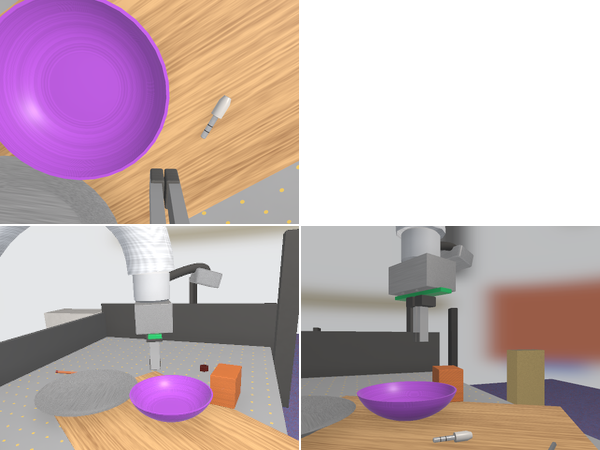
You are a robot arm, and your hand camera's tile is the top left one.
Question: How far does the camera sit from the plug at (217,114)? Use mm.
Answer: approx. 269 millimeters

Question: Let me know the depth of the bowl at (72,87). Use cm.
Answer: approx. 27 centimeters

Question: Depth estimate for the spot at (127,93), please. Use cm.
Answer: approx. 27 centimeters

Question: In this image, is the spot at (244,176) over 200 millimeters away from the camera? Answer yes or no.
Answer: yes

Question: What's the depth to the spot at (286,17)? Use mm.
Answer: approx. 253 millimeters

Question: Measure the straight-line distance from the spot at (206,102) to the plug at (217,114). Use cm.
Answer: approx. 2 centimeters

